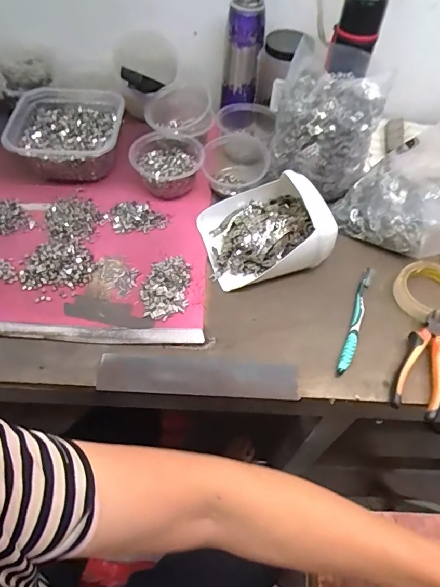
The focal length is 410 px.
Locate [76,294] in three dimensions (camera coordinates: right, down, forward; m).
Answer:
(-0.198, 0.001, 0.567)

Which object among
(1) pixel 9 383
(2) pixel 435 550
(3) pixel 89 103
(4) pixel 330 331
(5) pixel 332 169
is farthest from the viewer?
(3) pixel 89 103

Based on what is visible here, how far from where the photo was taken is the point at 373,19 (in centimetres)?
62.7

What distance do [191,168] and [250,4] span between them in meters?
0.275

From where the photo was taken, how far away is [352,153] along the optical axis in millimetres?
603

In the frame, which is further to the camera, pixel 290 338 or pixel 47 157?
pixel 47 157

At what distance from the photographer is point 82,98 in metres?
0.702

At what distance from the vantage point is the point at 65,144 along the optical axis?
0.704m

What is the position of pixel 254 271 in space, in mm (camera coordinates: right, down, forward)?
(51, -31, 603)

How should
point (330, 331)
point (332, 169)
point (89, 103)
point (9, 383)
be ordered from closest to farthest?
point (9, 383)
point (330, 331)
point (332, 169)
point (89, 103)

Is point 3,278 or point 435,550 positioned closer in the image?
point 435,550

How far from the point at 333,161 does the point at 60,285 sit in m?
0.430

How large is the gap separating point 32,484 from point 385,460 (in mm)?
992

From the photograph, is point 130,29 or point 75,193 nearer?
point 75,193

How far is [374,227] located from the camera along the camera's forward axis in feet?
2.068

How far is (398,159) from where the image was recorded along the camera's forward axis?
0.649 metres

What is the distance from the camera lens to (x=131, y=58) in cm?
80.5

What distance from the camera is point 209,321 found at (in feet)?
1.821

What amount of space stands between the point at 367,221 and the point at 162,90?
1.366ft

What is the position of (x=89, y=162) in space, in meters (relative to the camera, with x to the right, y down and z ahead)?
(-0.204, -0.204, 0.651)

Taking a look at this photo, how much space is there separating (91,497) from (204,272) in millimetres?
382

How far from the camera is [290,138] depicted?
0.608m

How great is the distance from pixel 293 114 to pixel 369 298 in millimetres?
286
